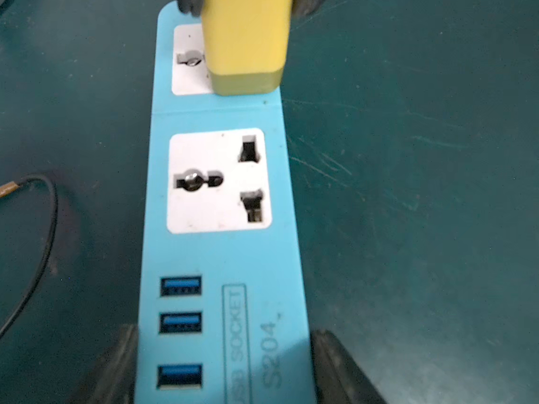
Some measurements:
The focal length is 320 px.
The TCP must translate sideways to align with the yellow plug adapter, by 0.5 centimetres right.
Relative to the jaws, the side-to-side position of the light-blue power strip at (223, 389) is 0.1 centimetres left.
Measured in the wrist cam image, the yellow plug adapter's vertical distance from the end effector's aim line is 8.4 centimetres up.
